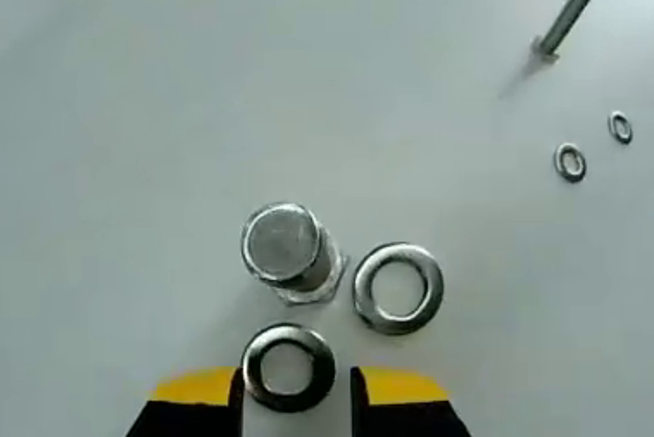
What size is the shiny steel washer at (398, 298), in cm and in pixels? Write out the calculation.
True size ~ 3.4 cm
Opposite edges: (398, 244), (398, 334)
Size in pixels = 334 - 244 = 90 px
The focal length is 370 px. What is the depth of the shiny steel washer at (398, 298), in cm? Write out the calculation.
Depth = focal length * true size / size in pixels = 370 * 3.4 / 90 = 14.0 cm
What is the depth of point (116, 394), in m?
0.13
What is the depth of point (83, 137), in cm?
16.6
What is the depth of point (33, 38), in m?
0.20
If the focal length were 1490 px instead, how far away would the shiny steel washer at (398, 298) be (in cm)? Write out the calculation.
Depth = focal length * true size / size in pixels = 1490 * 3.4 / 90 = 56.3 cm
